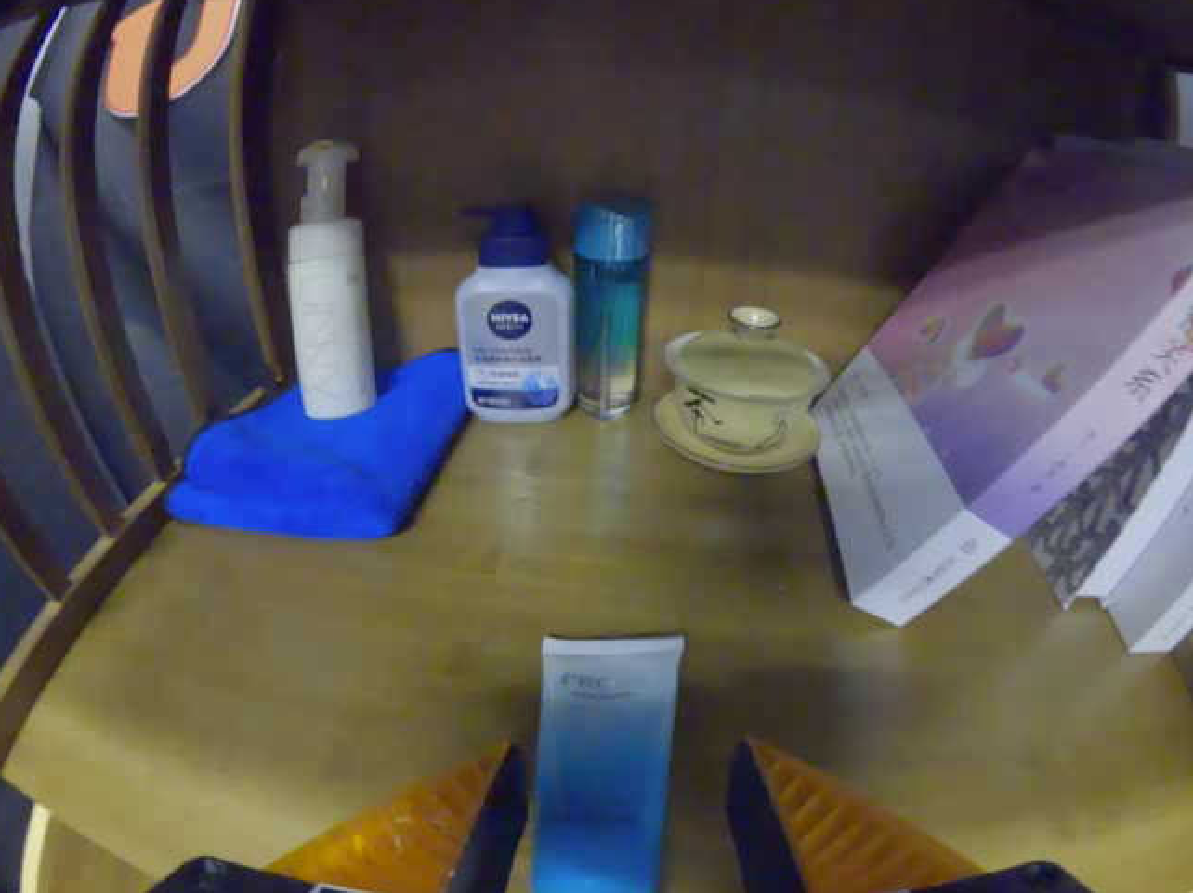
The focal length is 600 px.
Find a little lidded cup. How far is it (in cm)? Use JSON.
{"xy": [744, 385], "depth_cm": 25.9}
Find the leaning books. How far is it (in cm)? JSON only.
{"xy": [1114, 379], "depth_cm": 13.4}
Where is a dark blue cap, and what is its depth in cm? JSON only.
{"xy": [511, 240], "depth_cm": 25.3}
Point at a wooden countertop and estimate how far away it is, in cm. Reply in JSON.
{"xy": [277, 658], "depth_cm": 19.0}
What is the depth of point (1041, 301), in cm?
17.1
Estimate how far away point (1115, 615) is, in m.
0.21
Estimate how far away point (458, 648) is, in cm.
20.4
